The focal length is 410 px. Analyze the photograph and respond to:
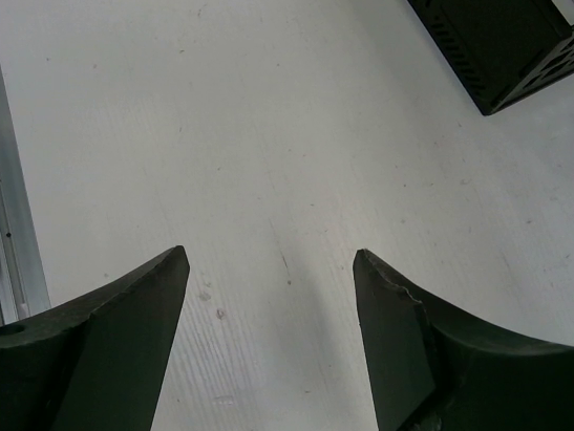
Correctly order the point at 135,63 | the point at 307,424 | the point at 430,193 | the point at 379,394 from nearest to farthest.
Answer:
the point at 379,394 → the point at 307,424 → the point at 430,193 → the point at 135,63

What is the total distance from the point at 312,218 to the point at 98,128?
6.53 inches

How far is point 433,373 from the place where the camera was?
7.2 centimetres

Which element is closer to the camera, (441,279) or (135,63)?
(441,279)

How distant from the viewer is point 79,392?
74 mm

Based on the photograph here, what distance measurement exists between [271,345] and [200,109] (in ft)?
0.55

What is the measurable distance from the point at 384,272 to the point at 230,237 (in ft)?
0.55

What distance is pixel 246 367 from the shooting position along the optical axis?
25.4 cm

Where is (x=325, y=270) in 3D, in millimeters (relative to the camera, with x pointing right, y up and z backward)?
(25, -35, -263)

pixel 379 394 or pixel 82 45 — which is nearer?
pixel 379 394

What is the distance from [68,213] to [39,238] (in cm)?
2.6

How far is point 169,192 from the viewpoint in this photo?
27.9 cm

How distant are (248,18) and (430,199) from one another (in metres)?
0.19

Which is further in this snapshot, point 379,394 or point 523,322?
point 523,322

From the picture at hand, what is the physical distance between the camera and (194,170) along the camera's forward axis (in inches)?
11.07

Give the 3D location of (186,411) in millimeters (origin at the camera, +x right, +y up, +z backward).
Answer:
(-62, -121, -251)

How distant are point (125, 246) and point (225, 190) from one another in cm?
7.6

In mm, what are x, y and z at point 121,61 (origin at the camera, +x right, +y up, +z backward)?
(-123, 114, -301)

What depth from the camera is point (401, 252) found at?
263mm

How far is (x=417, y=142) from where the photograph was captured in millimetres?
276

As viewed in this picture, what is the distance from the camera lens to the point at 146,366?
0.11 meters

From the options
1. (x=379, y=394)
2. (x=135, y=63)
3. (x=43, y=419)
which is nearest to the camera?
(x=43, y=419)

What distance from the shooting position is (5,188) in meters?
0.30
